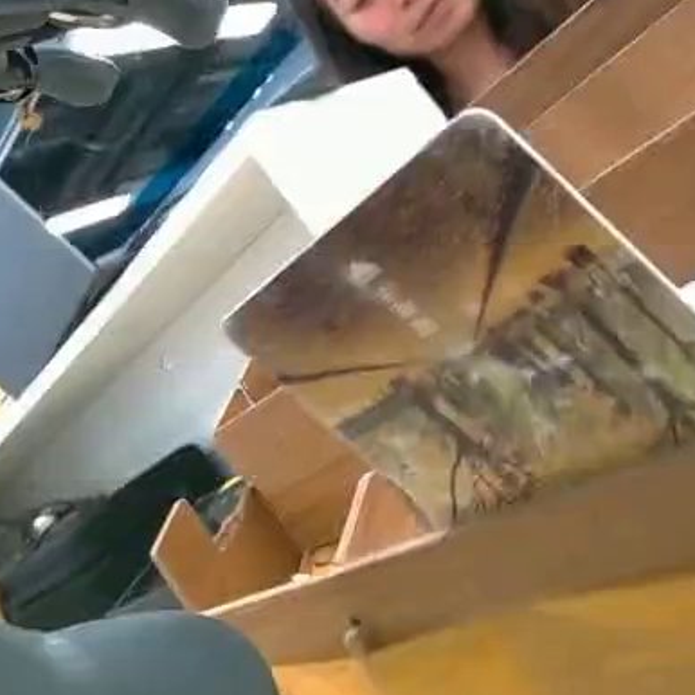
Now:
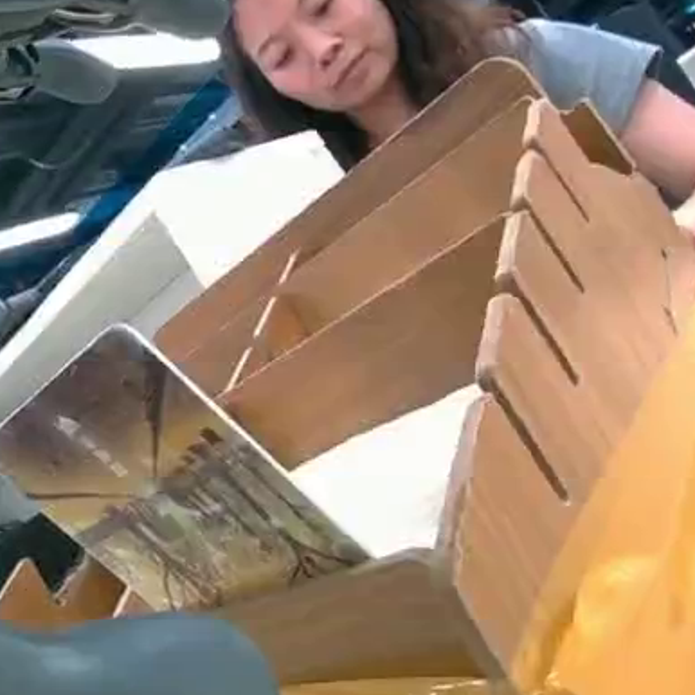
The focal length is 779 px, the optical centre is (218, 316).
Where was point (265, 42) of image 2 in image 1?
out of view
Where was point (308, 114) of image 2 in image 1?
[388, 59]
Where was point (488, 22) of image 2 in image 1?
out of view
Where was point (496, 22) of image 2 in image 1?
out of view
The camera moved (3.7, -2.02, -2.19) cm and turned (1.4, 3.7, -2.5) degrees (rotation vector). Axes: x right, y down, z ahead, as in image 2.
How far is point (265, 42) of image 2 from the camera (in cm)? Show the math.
Match in image 1: out of view, so can't triangulate
Estimated depth: about 79.1 cm
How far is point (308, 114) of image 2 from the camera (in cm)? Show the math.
Match in image 1: (388, 59)
Lens distortion: small
Without the rotation = (388, 59) rotated by (-1.4, -3.7, 2.5) degrees = (345, 89)
Shift in x = 345 - 308 = 37 px
Pixels from centre = 345 - 218 = 127 px
Depth = (focal length * move right - pixels from centre * move ahead) / shift = (779 * 3.7 - 127 * (-2.19)) / 37 = (2882.3 - (-278.13)) / 37 = 3160.43 / 37 = 85.4 cm
